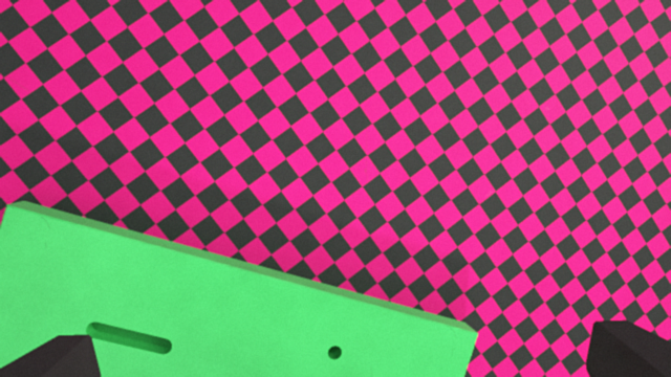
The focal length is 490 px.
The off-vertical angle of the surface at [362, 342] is 90°.
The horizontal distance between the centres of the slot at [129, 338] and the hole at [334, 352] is 3 inches.
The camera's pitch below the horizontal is 79°.
